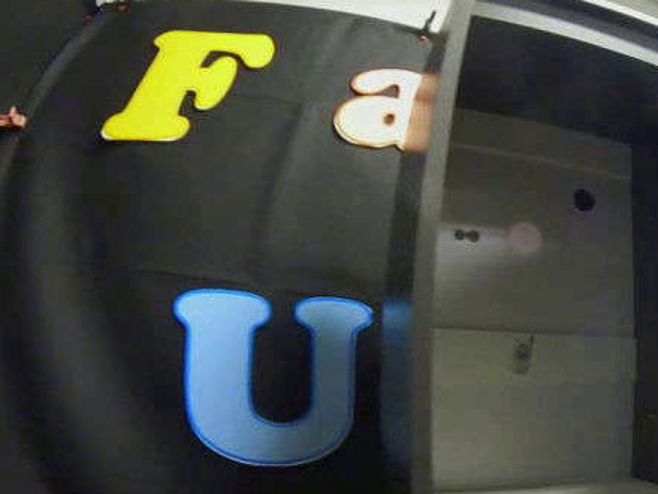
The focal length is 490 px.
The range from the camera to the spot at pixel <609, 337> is 56 cm.
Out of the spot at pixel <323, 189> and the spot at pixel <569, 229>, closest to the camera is the spot at pixel <569, 229>.
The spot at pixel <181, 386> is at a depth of 72 cm.
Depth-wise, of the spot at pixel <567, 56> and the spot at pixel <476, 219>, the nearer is the spot at pixel <567, 56>.
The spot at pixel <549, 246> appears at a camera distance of 62 cm.
